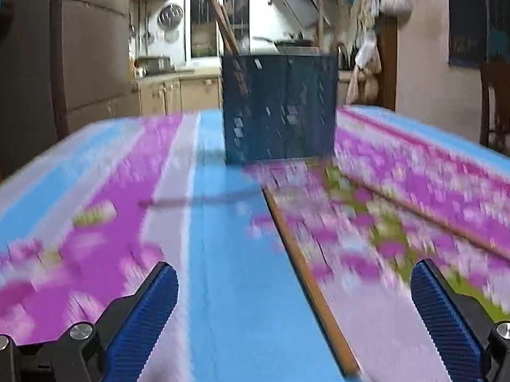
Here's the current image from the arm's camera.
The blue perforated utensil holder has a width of 14.1 centimetres.
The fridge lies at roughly 78.9 centimetres from the camera.
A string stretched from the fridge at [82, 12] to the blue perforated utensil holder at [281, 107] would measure 87.9 centimetres.
